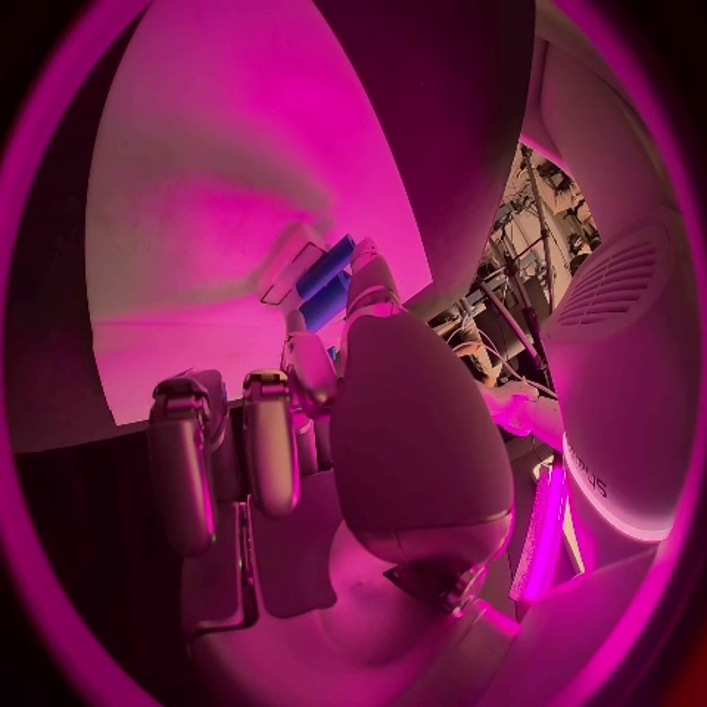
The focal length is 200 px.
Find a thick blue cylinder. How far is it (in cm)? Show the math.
Position in the image: (338, 258)
Edge pixels: (300, 295), (353, 242)
Size in the image = sqrt((353 - 300)**2 + (295 - 242)**2) = 75 px
Physical size ~ 5.0 cm
Depth = focal length * physical size / size in the image = 200 * 5.0 / 75 = 13.3 cm
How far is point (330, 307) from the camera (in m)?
0.16
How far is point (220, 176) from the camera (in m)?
0.07
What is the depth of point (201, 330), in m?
0.14
